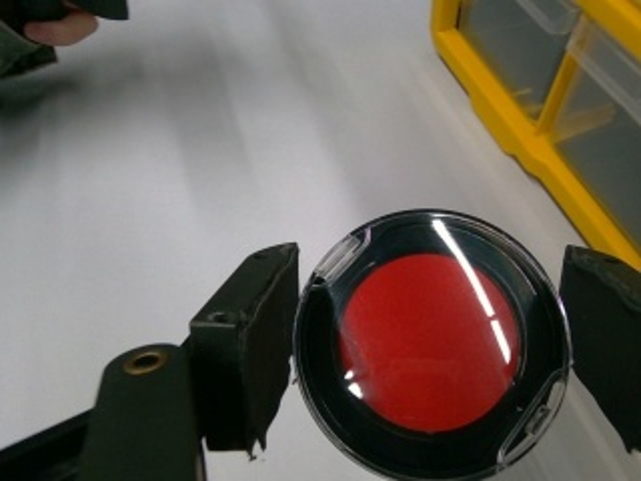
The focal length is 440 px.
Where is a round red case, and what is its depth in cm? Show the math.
Position in the image: (431, 343)
Edge pixels: (295, 344), (567, 344)
Size in the image = 567 - 295 = 272 px
Actual size ~ 5.0 cm
Distance from the camera = focal length * actual size / size in the image = 440 * 5.0 / 272 = 8.1 cm
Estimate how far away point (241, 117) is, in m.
0.316
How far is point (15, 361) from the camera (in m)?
0.225
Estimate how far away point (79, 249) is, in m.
0.259
